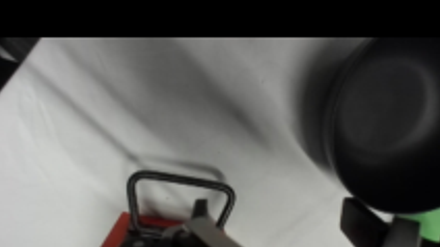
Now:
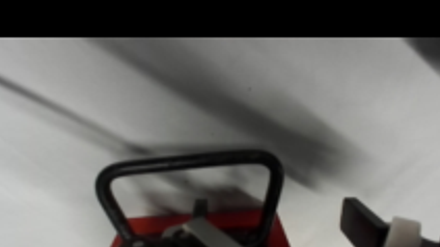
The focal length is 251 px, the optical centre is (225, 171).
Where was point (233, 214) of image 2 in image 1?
hidden
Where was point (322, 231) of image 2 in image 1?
out of view
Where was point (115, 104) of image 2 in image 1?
[146, 141]
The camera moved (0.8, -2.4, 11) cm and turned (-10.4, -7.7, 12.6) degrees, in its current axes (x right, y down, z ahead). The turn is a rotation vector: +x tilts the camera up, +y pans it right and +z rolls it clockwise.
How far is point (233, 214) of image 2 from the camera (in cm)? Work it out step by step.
Match in image 1: hidden, so can't triangulate
Depth ≈ 18.5 cm
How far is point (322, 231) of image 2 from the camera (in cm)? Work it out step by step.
Match in image 1: out of view, so can't triangulate
Depth ≈ 20.9 cm
